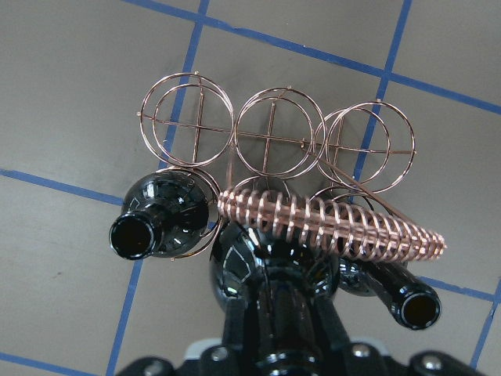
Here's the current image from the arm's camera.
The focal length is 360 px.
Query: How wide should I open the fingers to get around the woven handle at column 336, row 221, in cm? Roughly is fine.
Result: 2cm
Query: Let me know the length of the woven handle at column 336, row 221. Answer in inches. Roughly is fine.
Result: 4in
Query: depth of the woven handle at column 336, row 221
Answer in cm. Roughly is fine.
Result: 14cm
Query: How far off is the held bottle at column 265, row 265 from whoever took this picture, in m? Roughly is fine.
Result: 0.16m
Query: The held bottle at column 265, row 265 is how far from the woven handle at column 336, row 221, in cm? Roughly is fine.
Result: 4cm
